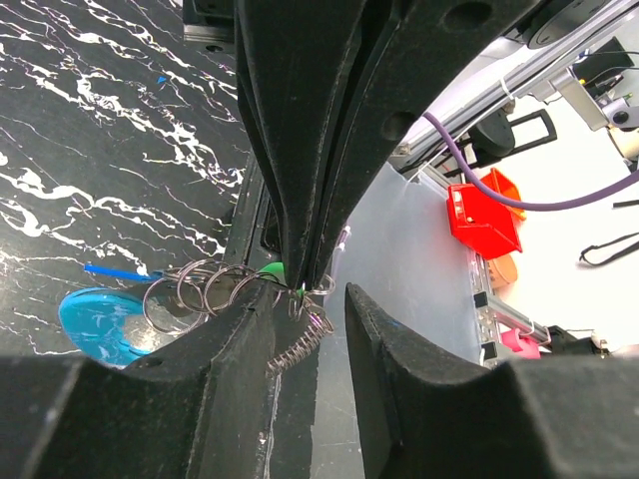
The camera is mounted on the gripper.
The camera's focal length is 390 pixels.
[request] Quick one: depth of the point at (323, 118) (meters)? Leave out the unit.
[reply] 0.09
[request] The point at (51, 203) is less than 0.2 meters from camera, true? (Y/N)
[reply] N
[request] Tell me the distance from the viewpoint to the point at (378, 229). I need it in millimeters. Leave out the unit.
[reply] 688
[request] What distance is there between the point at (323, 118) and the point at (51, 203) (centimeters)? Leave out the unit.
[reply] 37
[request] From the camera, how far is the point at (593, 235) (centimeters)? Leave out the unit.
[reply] 218
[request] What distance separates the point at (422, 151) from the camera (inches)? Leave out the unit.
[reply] 31
